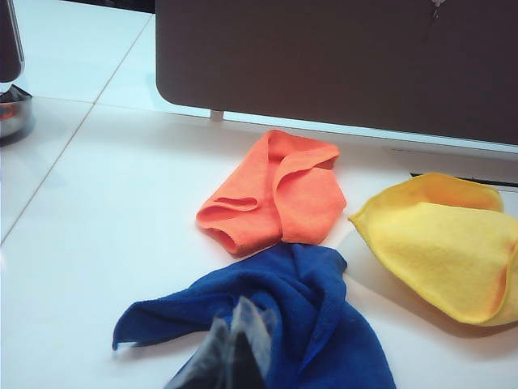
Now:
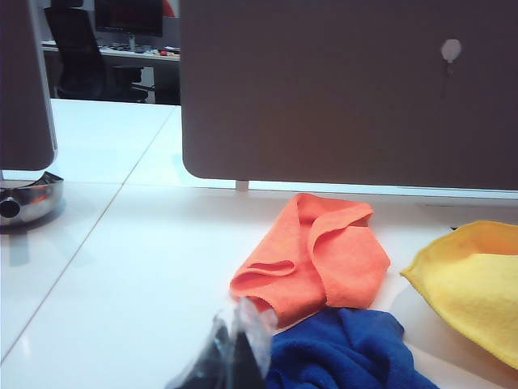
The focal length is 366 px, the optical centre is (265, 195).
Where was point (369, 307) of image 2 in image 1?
[320, 244]
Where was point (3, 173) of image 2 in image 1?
out of view
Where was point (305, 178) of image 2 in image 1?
[280, 113]
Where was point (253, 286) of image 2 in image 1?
[217, 219]
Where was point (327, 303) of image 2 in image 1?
[282, 239]
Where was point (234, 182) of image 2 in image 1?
[208, 111]
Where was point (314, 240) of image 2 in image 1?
[279, 179]
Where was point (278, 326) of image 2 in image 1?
[236, 256]
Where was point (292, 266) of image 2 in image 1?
[255, 202]
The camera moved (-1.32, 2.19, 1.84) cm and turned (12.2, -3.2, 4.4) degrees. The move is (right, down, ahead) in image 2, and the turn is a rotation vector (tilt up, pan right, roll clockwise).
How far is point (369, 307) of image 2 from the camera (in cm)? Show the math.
In image 1: (320, 244)
Lens distortion: small
Corrected for the turn = (320, 244) rotated by (-12.2, 3.2, -4.4) degrees = (352, 322)
Disparity in x = 352 - 369 = -17 px
Pixels from centre = 352 - 265 = 87 px
Depth = (focal length * move right - pixels from centre * move ahead) / disparity = (366 * (-1.32) - 87 * 1.84) / (-17) = (-483.12 - 160.08) / (-17) = -643.2 / (-17) = 37.8 cm
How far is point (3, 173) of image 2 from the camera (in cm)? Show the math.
In image 1: out of view, so can't triangulate
Depth: about 61.1 cm
